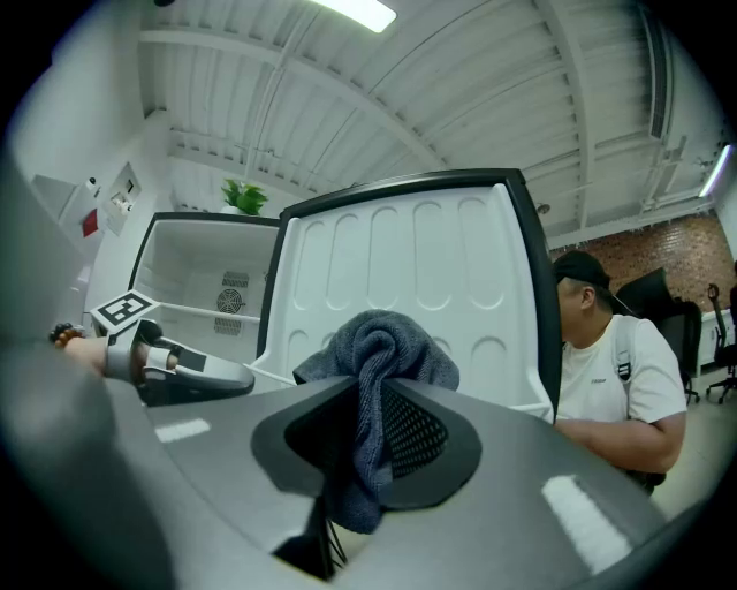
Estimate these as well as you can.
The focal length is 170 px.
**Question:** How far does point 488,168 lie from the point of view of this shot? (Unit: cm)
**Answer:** 18.3cm

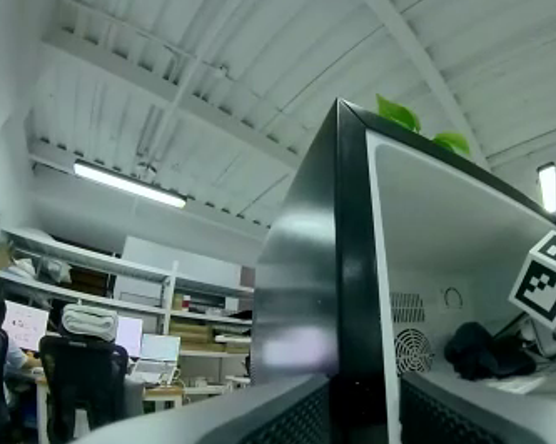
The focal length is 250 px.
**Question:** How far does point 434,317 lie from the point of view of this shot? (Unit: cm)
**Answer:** 34.0cm

